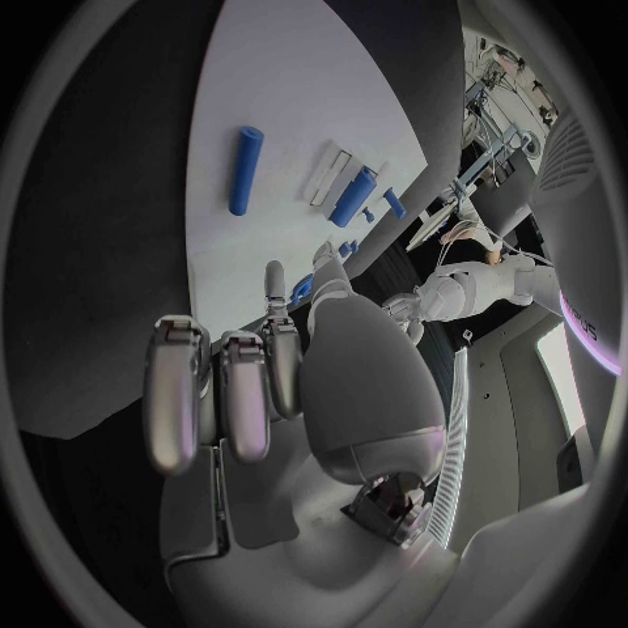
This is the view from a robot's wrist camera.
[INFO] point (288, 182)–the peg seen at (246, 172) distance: 2.3 in.
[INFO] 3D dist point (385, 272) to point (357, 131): 62.0 in.
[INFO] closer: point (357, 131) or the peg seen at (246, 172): The peg seen at (246, 172).
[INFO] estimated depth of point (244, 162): 3.5 in.
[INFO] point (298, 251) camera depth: 10.4 in.
